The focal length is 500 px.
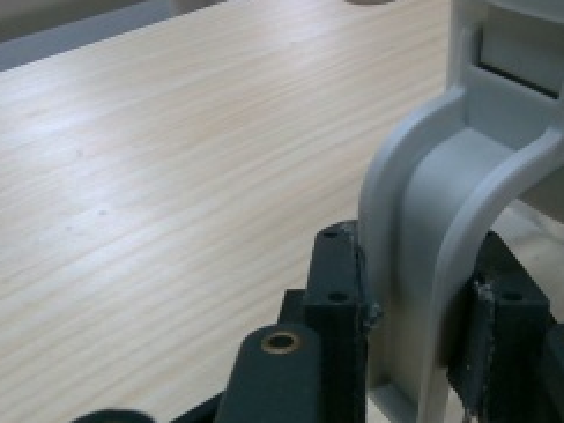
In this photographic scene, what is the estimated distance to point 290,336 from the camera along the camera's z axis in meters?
0.070

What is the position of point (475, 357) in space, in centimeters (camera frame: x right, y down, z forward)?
(3.0, 2.3, 7.3)

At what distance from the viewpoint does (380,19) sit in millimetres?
357

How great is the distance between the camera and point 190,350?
0.551 feet

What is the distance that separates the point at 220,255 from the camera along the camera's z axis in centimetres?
19.9

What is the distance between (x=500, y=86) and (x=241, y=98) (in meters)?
0.230

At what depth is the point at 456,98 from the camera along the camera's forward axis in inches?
3.19

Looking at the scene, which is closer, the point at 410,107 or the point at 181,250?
the point at 181,250

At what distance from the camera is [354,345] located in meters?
0.072

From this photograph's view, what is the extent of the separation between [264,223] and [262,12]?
0.807 ft

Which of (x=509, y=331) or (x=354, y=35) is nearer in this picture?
(x=509, y=331)

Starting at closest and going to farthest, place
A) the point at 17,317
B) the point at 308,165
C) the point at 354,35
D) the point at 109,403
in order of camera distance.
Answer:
1. the point at 109,403
2. the point at 17,317
3. the point at 308,165
4. the point at 354,35

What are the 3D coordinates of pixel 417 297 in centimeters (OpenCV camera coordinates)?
(2.3, 1.5, 8.4)

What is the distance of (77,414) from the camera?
0.158m

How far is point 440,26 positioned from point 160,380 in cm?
28.8

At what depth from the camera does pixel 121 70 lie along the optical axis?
1.142ft

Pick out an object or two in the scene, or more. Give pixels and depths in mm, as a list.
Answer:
- grey handle [451,181]: 77 mm

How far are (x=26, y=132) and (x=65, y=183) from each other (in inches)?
2.57
